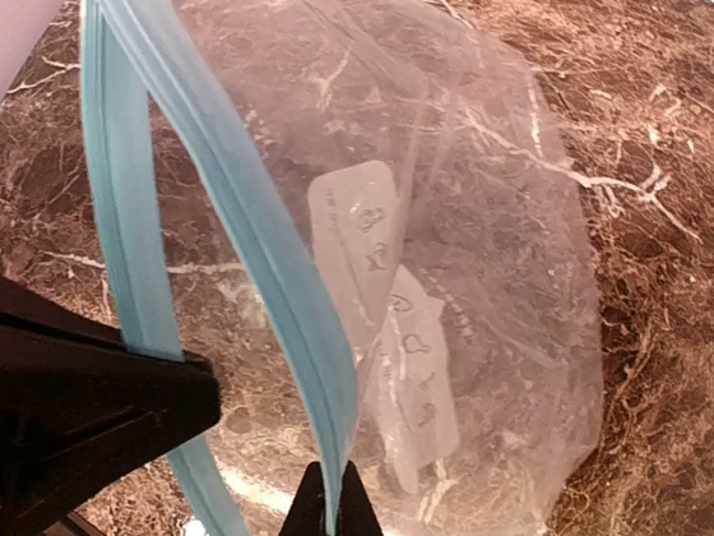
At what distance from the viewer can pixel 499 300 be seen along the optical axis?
0.236m

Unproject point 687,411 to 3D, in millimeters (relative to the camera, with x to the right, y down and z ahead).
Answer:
(193, 83, 195)

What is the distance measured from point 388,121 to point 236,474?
0.797ft

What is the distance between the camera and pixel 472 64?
11.08 inches

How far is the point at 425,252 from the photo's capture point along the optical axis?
0.251 meters

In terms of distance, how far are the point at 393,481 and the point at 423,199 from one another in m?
0.164

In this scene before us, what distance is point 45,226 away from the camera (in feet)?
1.063

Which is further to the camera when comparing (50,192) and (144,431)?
(50,192)

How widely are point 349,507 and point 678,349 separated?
0.758 feet

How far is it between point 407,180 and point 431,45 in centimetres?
11.7

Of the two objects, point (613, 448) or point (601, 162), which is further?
point (601, 162)

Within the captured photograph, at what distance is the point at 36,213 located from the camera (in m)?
0.332

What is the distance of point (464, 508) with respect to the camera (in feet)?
0.682

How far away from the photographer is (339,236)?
0.262 m

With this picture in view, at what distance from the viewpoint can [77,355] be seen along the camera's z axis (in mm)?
75

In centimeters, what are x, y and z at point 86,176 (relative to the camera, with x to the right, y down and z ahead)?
(-23.9, -8.0, 32.9)

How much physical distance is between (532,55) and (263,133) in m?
0.204

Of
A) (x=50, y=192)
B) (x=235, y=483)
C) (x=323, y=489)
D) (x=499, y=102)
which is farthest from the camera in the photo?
(x=50, y=192)

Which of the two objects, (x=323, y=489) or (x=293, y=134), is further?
(x=293, y=134)

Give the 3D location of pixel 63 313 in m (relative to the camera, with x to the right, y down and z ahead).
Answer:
(-0.066, 0.011, 0.083)

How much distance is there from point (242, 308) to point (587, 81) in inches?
11.11

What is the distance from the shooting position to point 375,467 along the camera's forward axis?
223 mm

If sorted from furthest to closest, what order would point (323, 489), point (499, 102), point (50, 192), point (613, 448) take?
point (50, 192) → point (499, 102) → point (613, 448) → point (323, 489)
